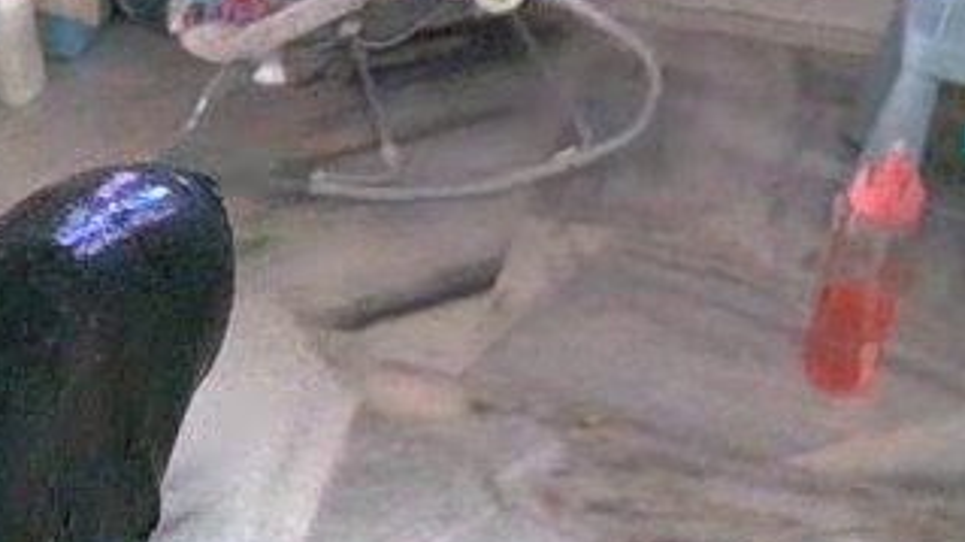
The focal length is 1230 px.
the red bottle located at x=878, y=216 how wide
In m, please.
0.081 m
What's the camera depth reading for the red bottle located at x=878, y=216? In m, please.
1.135 m
